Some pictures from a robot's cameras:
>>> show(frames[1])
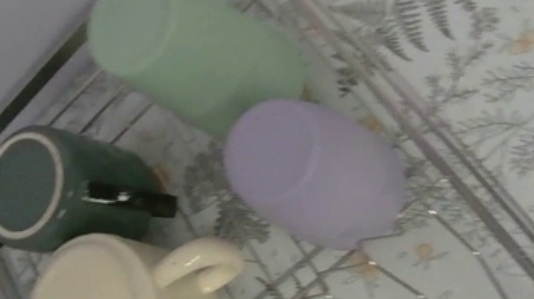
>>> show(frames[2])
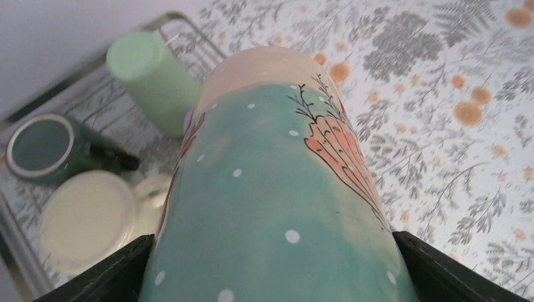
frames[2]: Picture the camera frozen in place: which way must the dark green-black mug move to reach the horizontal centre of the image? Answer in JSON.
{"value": "right"}

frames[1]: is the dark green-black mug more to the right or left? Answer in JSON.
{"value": "left"}

